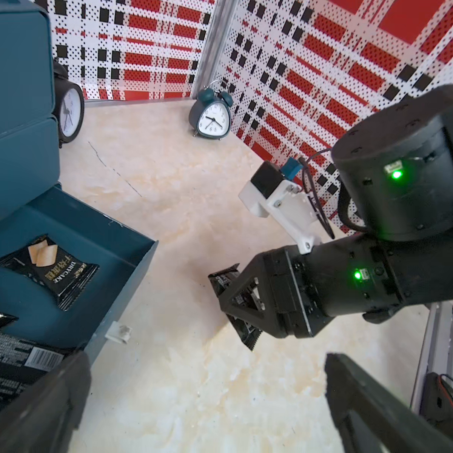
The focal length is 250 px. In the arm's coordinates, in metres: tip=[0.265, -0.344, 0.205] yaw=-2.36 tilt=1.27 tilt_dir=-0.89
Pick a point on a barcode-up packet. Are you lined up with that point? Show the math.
Barcode-up packet: pixel (1, 367)
Where the gripper would land if lowered vertically: (132, 442)
Gap right in the image ≈ -0.119 m
Gap up in the image ≈ 0.039 m
Image right, in the arm's axes = (cos(yaw), sin(yaw)) = (cos(-2.36), sin(-2.36)) = (-0.710, -0.704)
Image up, in the arm's axes = (-sin(yaw), cos(yaw)) = (0.704, -0.710)
Move = gap right * image right + gap up * image up = -0.119 * (-0.710, -0.704) + 0.039 * (0.704, -0.710) = (0.112, 0.056) m
Goal = tip + move = (0.265, -0.344) + (0.112, 0.056) = (0.377, -0.288) m
Length of the move = sqrt(0.112^2 + 0.056^2) = 0.125 m
Lined up (within 0.02 m)? 0.125 >= 0.02, so no
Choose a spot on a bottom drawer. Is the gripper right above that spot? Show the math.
Bottom drawer: pixel (104, 239)
Where the gripper would land if lowered vertically: (132, 442)
Gap right in the image ≈ -0.074 m
Gap up in the image ≈ 0.177 m
Image right, in the arm's axes = (cos(yaw), sin(yaw)) = (cos(-2.36), sin(-2.36)) = (-0.710, -0.704)
Image up, in the arm's axes = (-sin(yaw), cos(yaw)) = (0.704, -0.710)
Move = gap right * image right + gap up * image up = -0.074 * (-0.710, -0.704) + 0.177 * (0.704, -0.710) = (0.177, -0.074) m
Goal = tip + move = (0.265, -0.344) + (0.177, -0.074) = (0.442, -0.418) m
Length of the move = sqrt(0.177^2 + (-0.074)^2) = 0.192 m
Lined up (within 0.02 m)? 0.192 >= 0.02, so no
